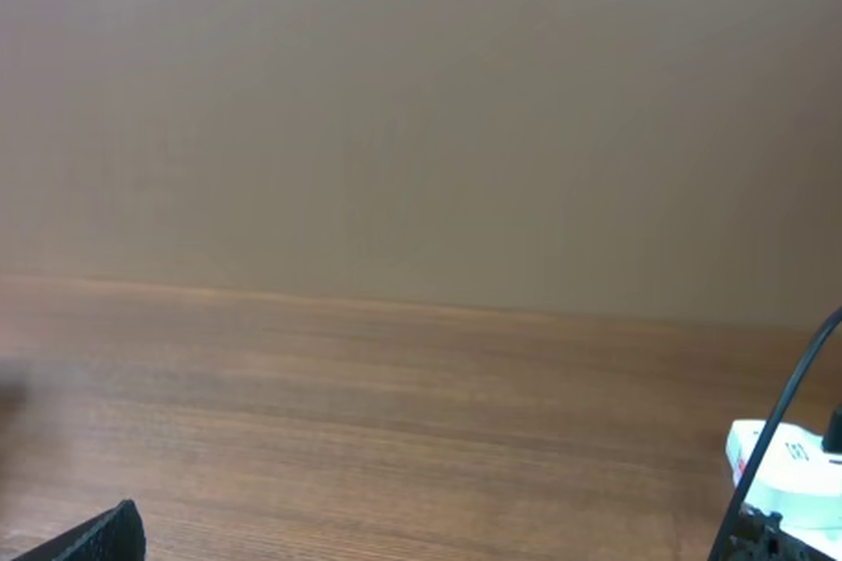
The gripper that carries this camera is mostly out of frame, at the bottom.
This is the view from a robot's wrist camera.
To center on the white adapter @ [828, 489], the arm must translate right.
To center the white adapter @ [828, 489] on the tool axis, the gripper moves 0.202 m right and 0.134 m down.
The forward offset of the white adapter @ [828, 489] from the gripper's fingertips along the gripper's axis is 0.172 m.
